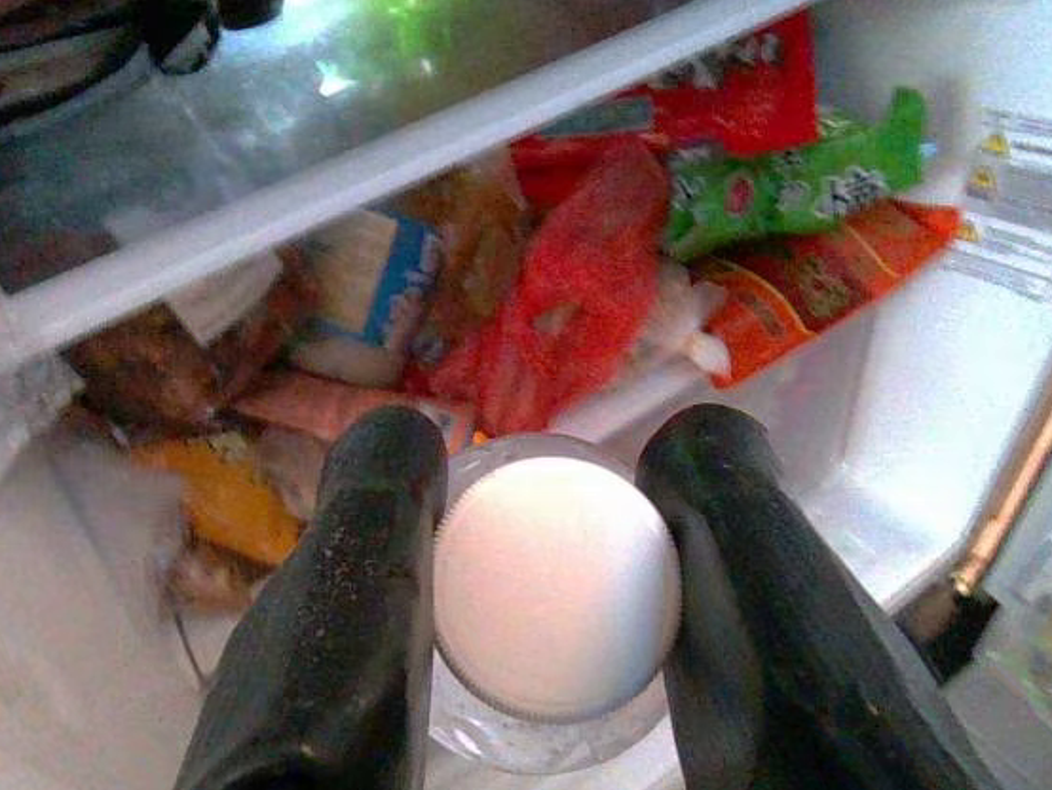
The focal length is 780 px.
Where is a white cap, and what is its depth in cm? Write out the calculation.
Position in the image: (559, 602)
Opposite edges: (557, 458), (557, 720)
Apparent size = 720 - 458 = 262 px
Real size ≈ 2.8 cm
Distance = focal length × real size / apparent size = 780 × 2.8 / 262 = 8.3 cm
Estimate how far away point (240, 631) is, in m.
0.07
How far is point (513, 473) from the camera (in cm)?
8.7
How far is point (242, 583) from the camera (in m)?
0.41
